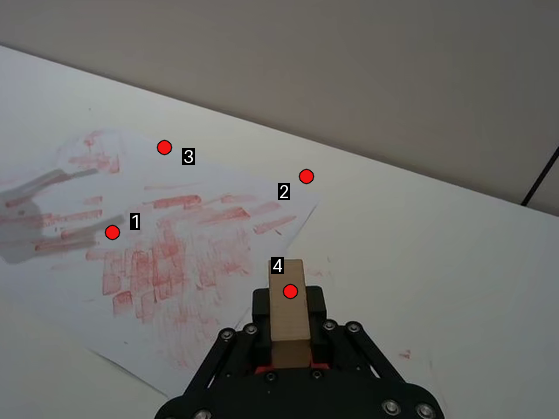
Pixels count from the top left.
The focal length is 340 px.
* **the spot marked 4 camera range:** 157 mm
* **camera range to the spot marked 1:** 279 mm
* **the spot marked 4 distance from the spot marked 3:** 275 mm
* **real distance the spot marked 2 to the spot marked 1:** 185 mm
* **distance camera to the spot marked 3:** 374 mm
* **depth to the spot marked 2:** 347 mm
